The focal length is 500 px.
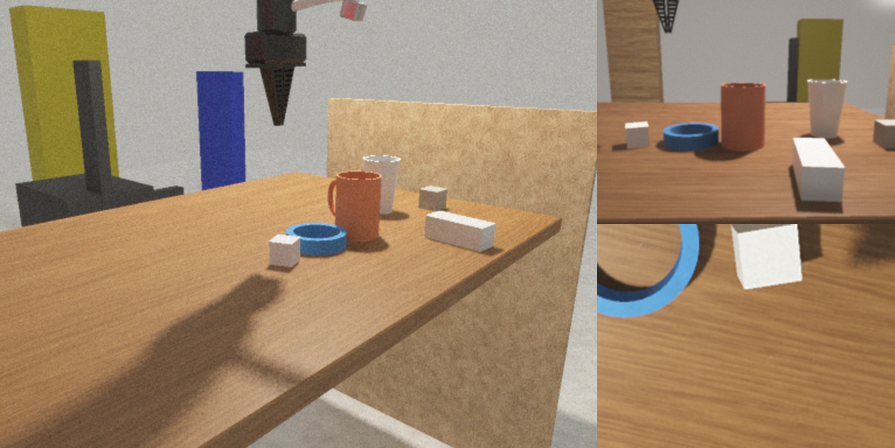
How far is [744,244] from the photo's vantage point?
1.002 ft

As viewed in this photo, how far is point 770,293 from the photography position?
35.7 centimetres

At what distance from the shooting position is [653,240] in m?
0.331

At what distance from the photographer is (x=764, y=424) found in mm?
395
